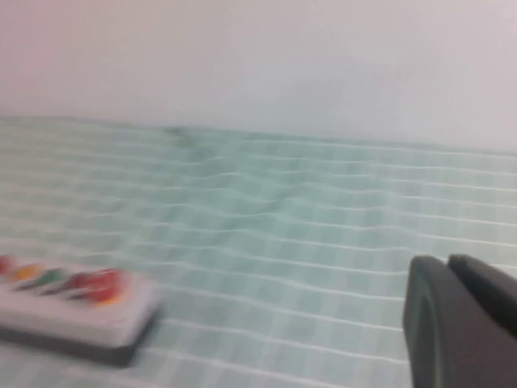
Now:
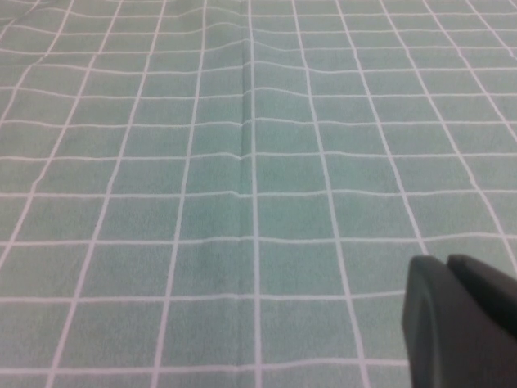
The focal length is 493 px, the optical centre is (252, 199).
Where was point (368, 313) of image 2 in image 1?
out of view
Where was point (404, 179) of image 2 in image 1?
out of view
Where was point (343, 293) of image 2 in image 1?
out of view
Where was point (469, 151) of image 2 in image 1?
out of view
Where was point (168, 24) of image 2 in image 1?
[362, 238]
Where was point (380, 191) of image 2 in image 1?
out of view
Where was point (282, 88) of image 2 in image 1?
hidden
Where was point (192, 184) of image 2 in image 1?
out of view
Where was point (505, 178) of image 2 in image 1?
out of view
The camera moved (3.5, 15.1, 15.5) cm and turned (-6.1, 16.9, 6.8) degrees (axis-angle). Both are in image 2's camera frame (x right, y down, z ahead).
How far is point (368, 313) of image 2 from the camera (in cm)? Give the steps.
Same point in image 1: out of view, so can't triangulate
Depth ≈ 25.2 cm
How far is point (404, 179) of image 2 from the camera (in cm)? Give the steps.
Same point in image 1: out of view, so can't triangulate
Depth ≈ 32.7 cm
